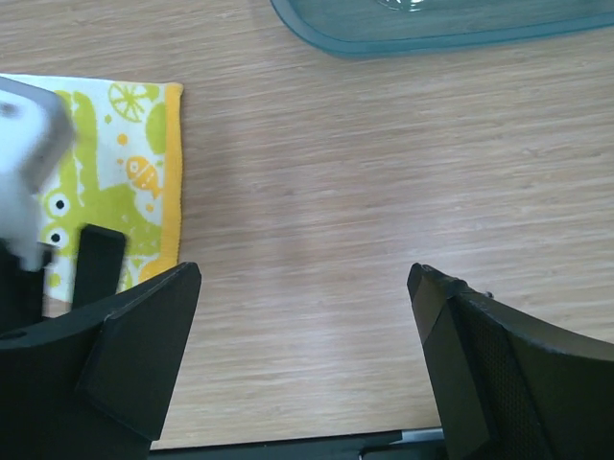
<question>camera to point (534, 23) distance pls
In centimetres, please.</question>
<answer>36.1 centimetres</answer>
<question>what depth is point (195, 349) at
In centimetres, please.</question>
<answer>38.0 centimetres</answer>
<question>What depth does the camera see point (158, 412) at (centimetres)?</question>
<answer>11.5 centimetres</answer>
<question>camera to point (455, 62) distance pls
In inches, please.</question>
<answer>14.5 inches</answer>
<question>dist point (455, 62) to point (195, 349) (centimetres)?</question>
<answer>38.7 centimetres</answer>
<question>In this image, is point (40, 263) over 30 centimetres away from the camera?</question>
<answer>No</answer>
